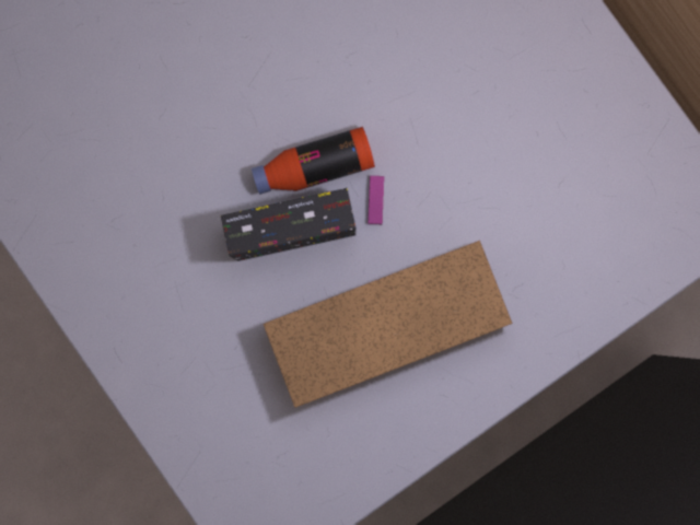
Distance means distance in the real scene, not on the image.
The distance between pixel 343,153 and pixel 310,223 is 3.9 inches.
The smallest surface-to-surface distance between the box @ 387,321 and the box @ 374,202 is 2.2 inches.
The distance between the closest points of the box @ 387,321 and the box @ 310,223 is 2.2 inches.
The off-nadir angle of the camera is 3°.
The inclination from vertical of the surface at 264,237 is 90°.
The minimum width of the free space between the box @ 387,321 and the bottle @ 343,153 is 4.6 inches.
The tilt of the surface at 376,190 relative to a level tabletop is 0°.
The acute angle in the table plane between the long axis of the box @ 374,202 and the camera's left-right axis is 88°.
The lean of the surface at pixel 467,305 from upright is 90°.
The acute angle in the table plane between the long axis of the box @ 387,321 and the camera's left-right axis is 21°.
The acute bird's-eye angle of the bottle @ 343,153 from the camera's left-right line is 17°.
